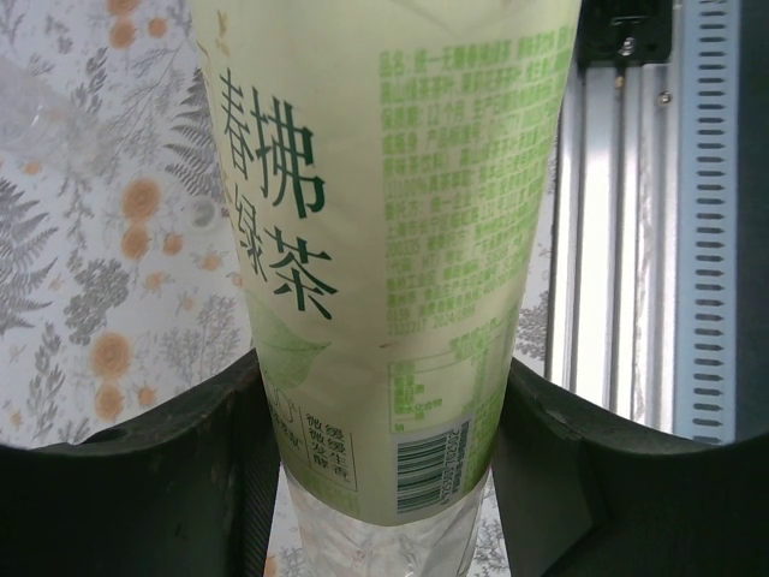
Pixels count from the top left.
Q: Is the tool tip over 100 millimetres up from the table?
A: yes
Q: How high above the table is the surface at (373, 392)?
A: Its height is 306 millimetres.
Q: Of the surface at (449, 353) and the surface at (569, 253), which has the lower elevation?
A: The surface at (569, 253) is lower.
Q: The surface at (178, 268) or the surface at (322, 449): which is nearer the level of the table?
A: It's the surface at (178, 268).
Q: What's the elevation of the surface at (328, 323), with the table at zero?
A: Its height is 316 millimetres.
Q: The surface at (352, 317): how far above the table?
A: Its height is 317 millimetres.
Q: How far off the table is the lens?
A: The camera is at 384 millimetres.
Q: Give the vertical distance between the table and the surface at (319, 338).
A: It's 313 millimetres up.
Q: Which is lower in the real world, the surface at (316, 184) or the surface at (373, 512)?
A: It's the surface at (373, 512).
